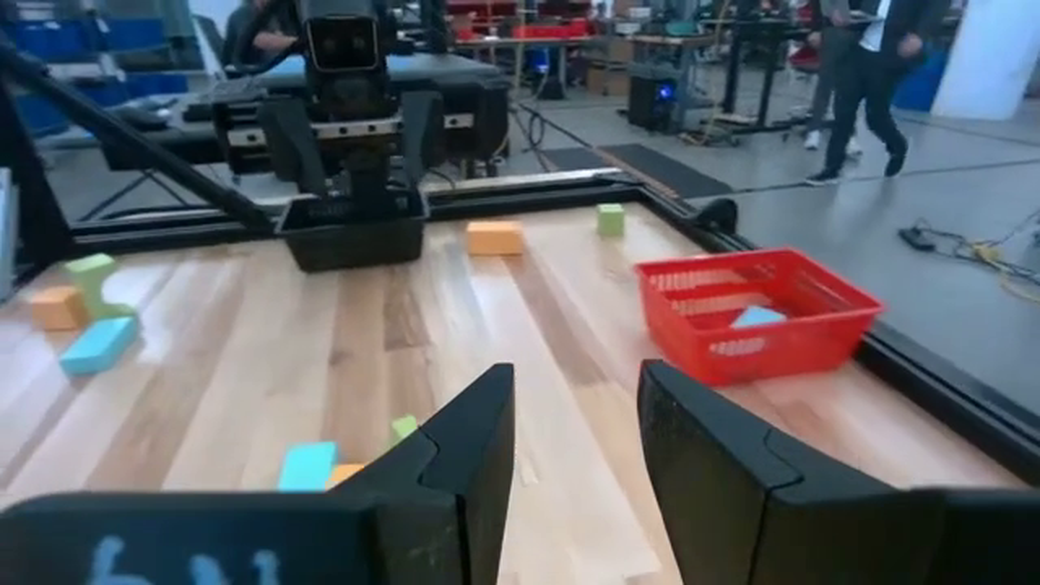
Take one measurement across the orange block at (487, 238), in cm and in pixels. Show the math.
True size ≈ 6.2 cm
Edges: (467, 238), (522, 238)
Size in pixels = 522 − 467 = 55 px
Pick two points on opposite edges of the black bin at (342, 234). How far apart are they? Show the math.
True size ≈ 13.7 cm
Edges: (282, 237), (423, 228)
Size in pixels = √((423 − 282)² + (237 − 228)²) = 141 px
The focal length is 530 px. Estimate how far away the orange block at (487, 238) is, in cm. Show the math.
Distance from the camera = focal length × true size / size in pixels = 530 × 6.2 / 55 = 59.7 cm
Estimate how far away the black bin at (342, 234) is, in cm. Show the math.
Distance from the camera = focal length × true size / size in pixels = 530 × 13.7 / 141 = 51.5 cm
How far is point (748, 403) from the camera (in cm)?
36.6
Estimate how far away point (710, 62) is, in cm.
445.3
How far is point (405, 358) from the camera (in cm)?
42.2
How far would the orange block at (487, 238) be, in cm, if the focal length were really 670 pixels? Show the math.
Distance from the camera = focal length × true size / size in pixels = 670 × 6.2 / 55 = 75.5 cm
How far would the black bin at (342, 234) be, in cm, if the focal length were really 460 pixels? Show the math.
Distance from the camera = focal length × true size / size in pixels = 460 × 13.7 / 141 = 44.7 cm
